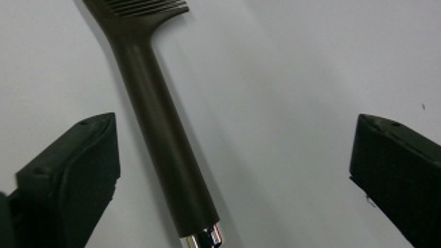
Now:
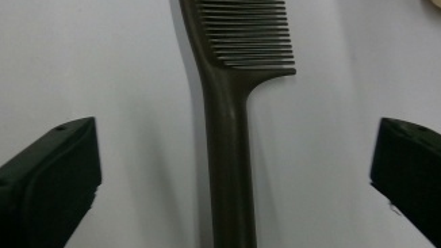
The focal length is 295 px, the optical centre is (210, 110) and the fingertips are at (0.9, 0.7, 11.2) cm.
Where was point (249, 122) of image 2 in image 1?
[160, 63]
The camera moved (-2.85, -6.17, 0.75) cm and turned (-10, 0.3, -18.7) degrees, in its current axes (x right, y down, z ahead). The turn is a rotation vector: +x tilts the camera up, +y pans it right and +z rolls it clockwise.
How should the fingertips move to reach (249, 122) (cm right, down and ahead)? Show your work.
Same point in image 1: (160, 63)
Lens distortion: small
Without the rotation = (160, 63) rotated by (10, -0.3, 18.7) degrees = (183, -6)
Parallax in y = -6 - 122 = -128 px
Pixels from centre = -6 - 110 = -116 px
Depth = (focal length * move down - pixels from centre * move ahead) / parallax = (295 * (-6.17) - (-116) * 0.75) / (-128) = (-1820.15 - (-87)) / (-128) = -1733.15 / (-128) = 13.5 cm
Right of the camera = (x - centre x) * depth / focal length = (249 - 210) * 13.5 / 295 = 1.8 cm
Down from the camera = (y - centre y) * depth / focal length = (122 - 110) * 13.5 / 295 = 0.5 cm
From the fingertips = (right, down, depth) - fingertips = (1.8, 0.5, 13.5) - (0.9, 0.7, 11.2) = (0.9, -0.2, 2.3) cm
Between the fingers? no
